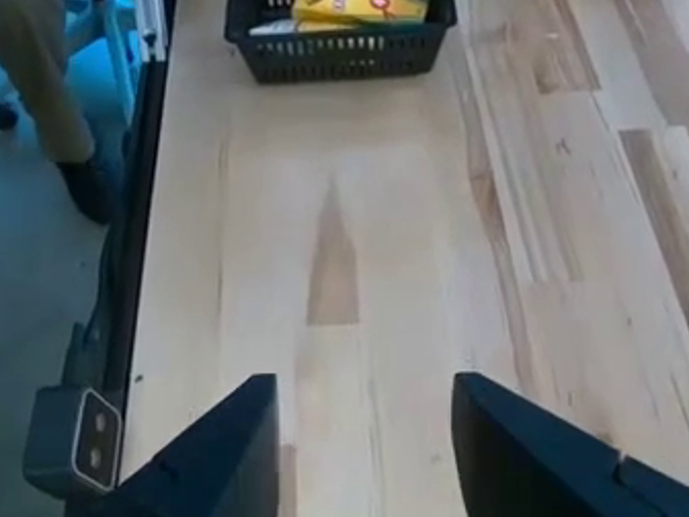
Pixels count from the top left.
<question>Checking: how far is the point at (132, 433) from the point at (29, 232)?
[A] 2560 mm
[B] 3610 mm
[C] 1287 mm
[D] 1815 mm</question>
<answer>[C]</answer>
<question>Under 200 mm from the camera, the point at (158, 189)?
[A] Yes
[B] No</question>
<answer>[B]</answer>
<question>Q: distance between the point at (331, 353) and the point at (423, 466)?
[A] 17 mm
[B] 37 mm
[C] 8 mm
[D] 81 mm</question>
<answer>[D]</answer>
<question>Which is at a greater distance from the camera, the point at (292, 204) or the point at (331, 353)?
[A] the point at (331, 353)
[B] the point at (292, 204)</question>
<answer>[B]</answer>
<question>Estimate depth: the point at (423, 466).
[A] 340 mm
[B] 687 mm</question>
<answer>[A]</answer>
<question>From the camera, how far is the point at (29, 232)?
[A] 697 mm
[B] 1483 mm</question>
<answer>[B]</answer>
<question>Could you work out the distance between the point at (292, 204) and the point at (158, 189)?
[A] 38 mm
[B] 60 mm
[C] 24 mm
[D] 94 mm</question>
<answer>[D]</answer>
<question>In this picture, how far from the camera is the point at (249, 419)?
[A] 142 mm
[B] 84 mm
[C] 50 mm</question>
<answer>[B]</answer>
